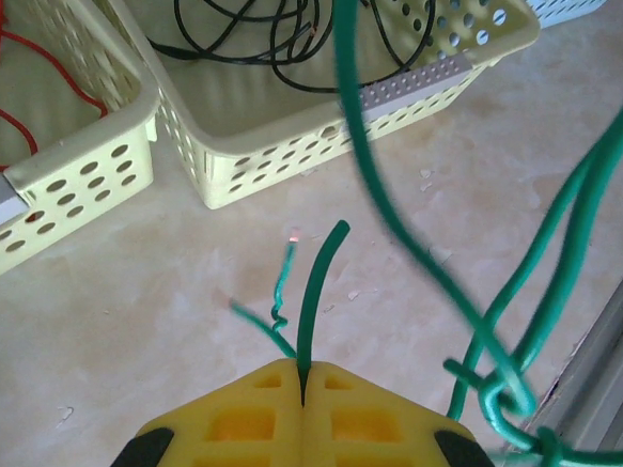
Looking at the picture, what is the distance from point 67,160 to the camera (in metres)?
0.145

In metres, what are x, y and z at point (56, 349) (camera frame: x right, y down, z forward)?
(-0.122, 0.056, 0.196)

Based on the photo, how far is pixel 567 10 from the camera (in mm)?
344

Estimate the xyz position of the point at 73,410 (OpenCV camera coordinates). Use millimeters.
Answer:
(-110, 82, 189)

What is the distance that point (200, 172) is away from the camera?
0.200 meters

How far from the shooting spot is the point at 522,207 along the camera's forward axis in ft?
0.956

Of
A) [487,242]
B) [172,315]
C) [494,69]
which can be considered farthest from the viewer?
[494,69]

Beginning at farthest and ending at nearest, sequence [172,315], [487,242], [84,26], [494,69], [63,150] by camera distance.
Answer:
[494,69], [487,242], [172,315], [84,26], [63,150]

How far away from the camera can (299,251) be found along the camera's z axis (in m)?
0.243

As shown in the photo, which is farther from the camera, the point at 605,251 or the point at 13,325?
the point at 605,251

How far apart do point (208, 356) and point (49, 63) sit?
19.6 cm

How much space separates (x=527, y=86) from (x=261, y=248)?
0.256 metres

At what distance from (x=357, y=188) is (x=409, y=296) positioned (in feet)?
0.241

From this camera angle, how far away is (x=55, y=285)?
0.206 meters

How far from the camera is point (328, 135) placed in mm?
215

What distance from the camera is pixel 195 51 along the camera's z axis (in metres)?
0.261

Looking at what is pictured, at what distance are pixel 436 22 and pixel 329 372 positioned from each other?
0.276 meters

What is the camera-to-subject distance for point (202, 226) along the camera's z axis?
23.4cm

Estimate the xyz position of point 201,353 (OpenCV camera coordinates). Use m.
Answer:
(-0.056, 0.061, 0.211)

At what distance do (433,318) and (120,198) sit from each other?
188 millimetres

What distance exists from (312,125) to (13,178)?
11.1cm

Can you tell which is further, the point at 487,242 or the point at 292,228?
the point at 487,242

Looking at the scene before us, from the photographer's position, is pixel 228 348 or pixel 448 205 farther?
pixel 448 205
